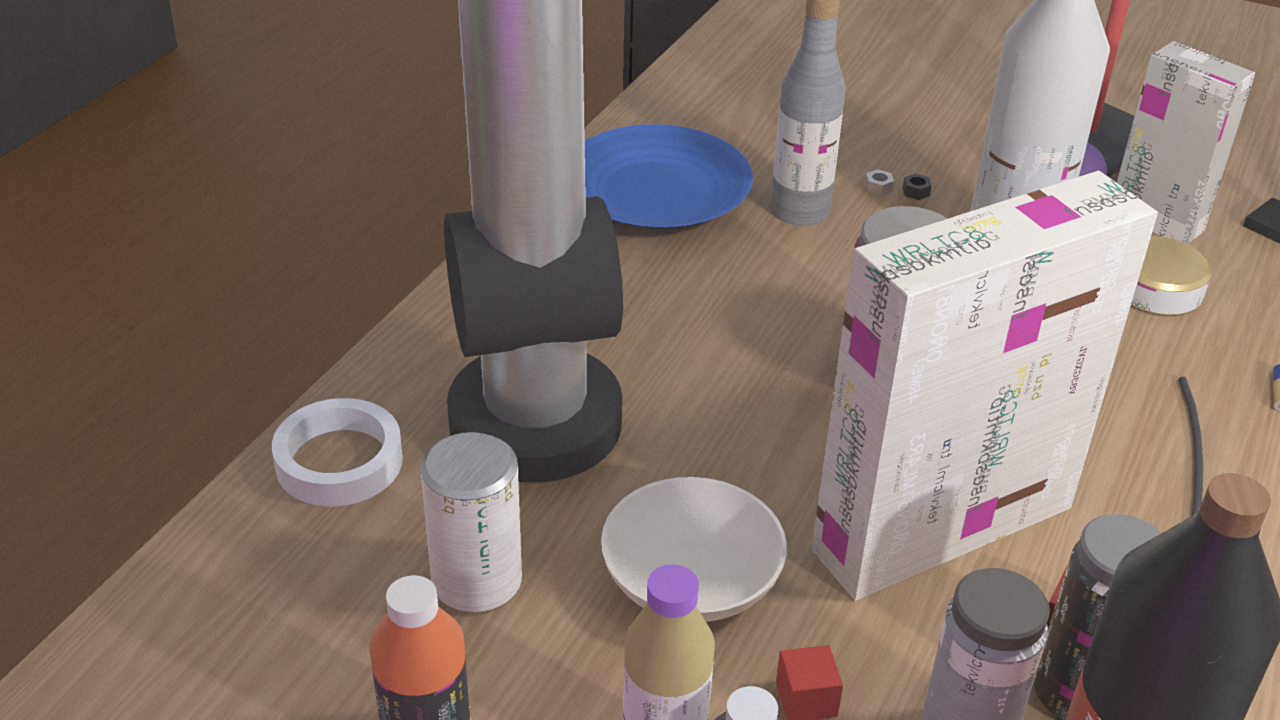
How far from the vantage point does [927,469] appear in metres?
1.036

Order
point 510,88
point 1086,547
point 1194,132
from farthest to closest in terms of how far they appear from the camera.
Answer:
point 1194,132
point 510,88
point 1086,547

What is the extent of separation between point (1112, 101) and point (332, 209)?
1.478m

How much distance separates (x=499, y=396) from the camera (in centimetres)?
116.6

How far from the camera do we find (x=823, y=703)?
998mm

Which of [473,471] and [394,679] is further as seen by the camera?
[473,471]

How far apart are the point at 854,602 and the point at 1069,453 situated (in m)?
0.199

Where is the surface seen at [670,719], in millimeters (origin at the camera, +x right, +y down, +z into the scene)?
(19, 218, 905)

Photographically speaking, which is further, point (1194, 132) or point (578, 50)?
point (1194, 132)

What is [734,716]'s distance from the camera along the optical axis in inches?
34.36

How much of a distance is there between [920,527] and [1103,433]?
25.3cm

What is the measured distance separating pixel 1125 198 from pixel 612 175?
2.072ft

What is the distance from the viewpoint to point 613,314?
110.7 cm

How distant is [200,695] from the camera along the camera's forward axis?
3.320ft

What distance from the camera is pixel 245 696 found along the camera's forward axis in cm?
101.2

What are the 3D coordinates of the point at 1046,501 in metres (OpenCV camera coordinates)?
(0.312, 0.109, 1.144)

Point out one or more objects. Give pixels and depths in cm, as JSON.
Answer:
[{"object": "bowl", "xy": [697, 540], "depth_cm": 112.8}, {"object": "jar", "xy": [988, 648], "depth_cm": 89.7}]

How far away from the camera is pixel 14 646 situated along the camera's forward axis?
1.898 meters
